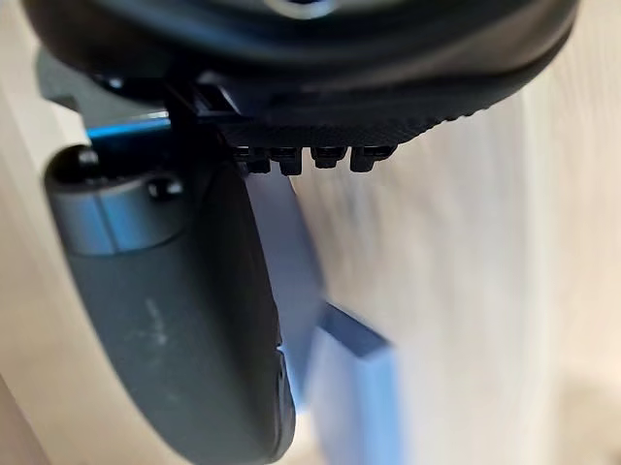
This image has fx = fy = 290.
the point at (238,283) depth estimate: 6.7 cm
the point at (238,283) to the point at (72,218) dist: 3.2 cm
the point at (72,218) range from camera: 4.6 cm
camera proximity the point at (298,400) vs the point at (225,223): the point at (225,223)
